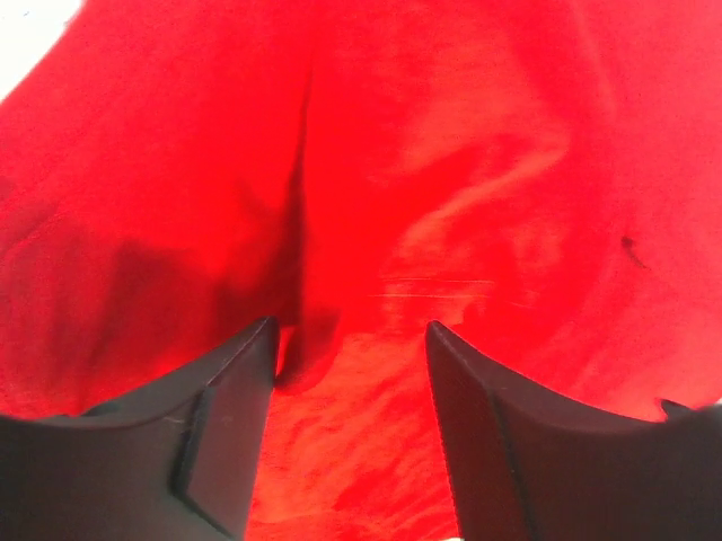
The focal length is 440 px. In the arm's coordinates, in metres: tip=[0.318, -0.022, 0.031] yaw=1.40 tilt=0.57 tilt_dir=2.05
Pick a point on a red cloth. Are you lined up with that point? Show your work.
Red cloth: at (367, 169)
Going straight down, the gripper lands at: (328, 303)
Gap right in the picture ≈ 0.015 m
Gap up in the picture ≈ 0.048 m
Picture right, in the arm's axes = (cos(yaw), sin(yaw)) = (cos(1.40), sin(1.40)) = (0.170, 0.985)
Picture up, in the arm's axes = (-sin(yaw), cos(yaw)) = (-0.985, 0.170)
Move = gap right · picture right + gap up · picture up = 0.015 · (0.170, 0.985) + 0.048 · (-0.985, 0.170) = (-0.045, 0.023) m
Goal = tip + move = (0.318, -0.022) + (-0.045, 0.023) = (0.273, 0.001) m
Length of the move = √((-0.045)² + 0.023²) = 0.051 m
Lined up (within 0.02 m)? 0.051 ≥ 0.02, so no
